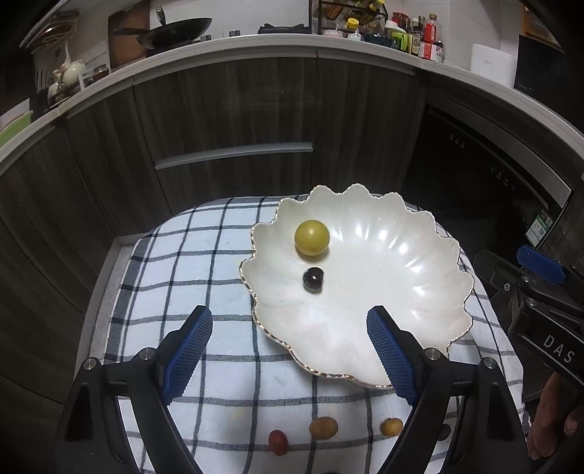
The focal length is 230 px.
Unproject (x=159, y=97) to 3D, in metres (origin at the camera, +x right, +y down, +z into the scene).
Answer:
(-0.422, -0.454, 0.528)

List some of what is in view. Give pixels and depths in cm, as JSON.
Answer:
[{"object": "dish", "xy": [420, 255], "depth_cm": 29.3}]

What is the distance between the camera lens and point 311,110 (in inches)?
25.95

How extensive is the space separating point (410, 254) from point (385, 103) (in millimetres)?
627

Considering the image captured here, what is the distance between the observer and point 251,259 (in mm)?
249

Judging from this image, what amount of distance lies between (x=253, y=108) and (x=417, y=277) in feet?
2.148

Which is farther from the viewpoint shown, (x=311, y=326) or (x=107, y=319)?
(x=107, y=319)

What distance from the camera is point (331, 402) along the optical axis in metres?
0.188

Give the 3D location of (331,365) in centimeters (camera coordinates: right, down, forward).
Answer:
(4.0, 12.6, 19.4)

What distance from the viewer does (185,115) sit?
600 mm

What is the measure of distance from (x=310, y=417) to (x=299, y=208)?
0.883ft

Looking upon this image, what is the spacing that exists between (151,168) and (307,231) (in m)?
0.729

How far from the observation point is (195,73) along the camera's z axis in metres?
0.504

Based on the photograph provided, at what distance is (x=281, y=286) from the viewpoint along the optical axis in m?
0.273

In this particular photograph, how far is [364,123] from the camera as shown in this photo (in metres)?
0.704

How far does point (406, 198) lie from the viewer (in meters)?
0.870

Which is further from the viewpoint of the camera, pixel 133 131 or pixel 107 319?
pixel 107 319

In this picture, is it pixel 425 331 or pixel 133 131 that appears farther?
pixel 133 131
